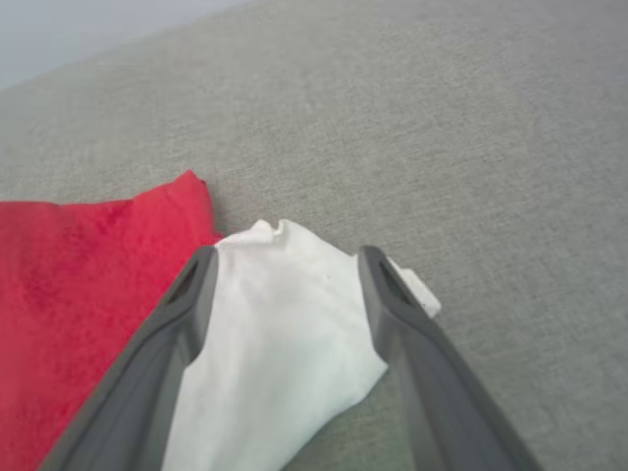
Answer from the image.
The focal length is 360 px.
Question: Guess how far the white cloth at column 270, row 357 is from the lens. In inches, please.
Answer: 5.0

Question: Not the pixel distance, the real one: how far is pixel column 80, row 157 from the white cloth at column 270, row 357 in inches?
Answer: 8.2

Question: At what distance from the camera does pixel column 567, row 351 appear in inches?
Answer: 5.5

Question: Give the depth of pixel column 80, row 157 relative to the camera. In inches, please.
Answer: 9.2

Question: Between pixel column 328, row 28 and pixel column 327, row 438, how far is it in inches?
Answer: 10.6

